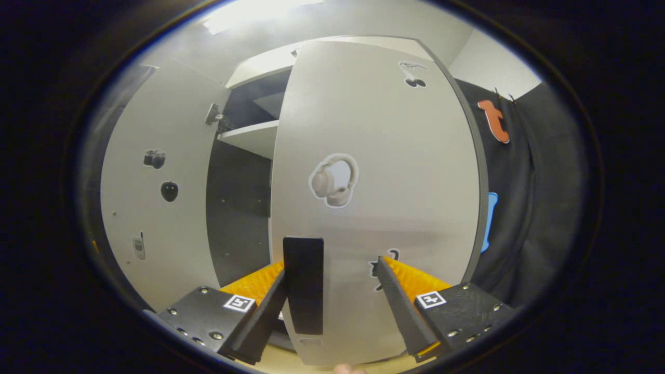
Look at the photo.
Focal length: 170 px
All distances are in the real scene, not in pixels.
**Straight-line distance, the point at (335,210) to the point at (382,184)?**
2.2 in

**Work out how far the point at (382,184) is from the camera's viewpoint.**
6.4 in

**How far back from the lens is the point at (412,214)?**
6.2 in

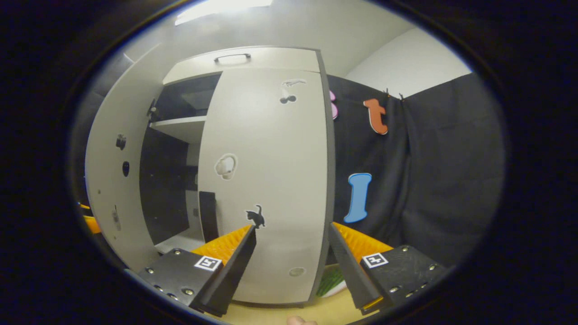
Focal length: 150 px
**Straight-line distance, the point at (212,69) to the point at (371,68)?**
68.3 in

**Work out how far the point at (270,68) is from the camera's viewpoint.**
11.3 in

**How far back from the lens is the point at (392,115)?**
28.3 in

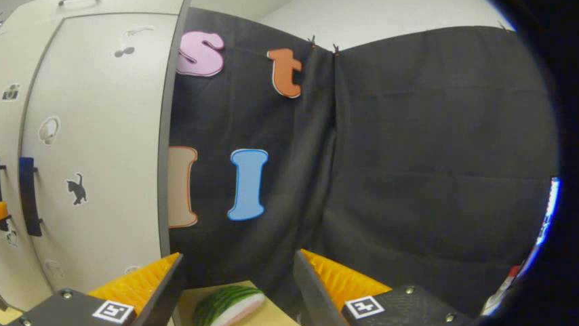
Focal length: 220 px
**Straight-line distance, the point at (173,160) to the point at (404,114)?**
35.0 in

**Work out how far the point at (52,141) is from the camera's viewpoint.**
6.8 in

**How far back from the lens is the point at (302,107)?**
36.1 in

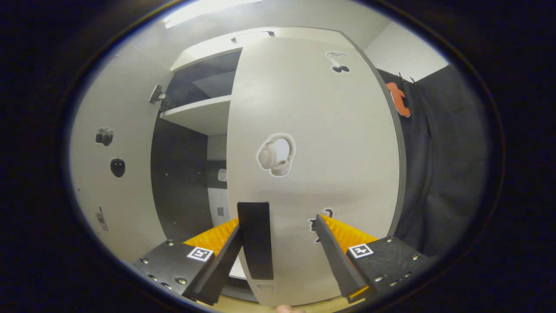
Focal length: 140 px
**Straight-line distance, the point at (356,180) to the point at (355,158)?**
1.3 in

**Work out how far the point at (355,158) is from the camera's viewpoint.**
6.3 in

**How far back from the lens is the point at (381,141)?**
6.4 in

